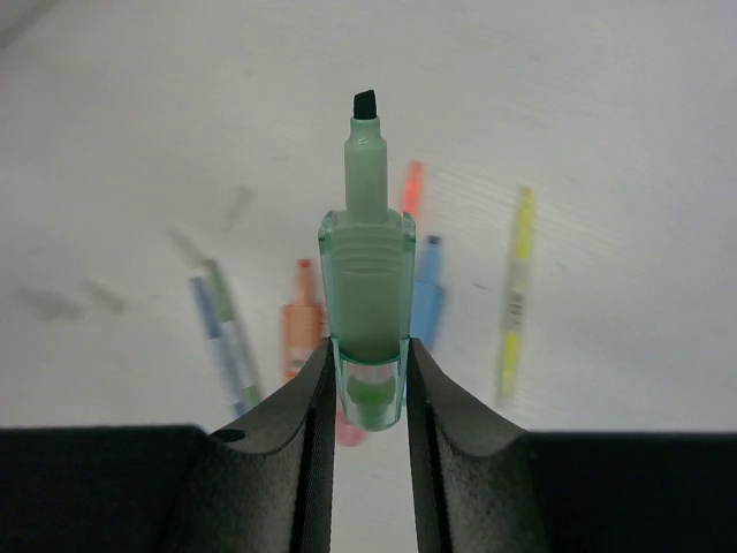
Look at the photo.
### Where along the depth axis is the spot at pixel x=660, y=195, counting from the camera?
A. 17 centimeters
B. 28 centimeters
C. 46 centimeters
B.

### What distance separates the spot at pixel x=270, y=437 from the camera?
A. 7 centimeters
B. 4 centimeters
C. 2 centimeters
A.

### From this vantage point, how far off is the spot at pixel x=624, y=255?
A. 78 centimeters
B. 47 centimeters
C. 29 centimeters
C.

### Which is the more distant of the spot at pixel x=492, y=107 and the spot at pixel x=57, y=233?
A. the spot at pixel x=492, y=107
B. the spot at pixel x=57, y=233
B.

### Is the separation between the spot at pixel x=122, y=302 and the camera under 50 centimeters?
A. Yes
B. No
A.

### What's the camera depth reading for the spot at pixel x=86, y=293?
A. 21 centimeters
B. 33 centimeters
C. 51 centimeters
B.

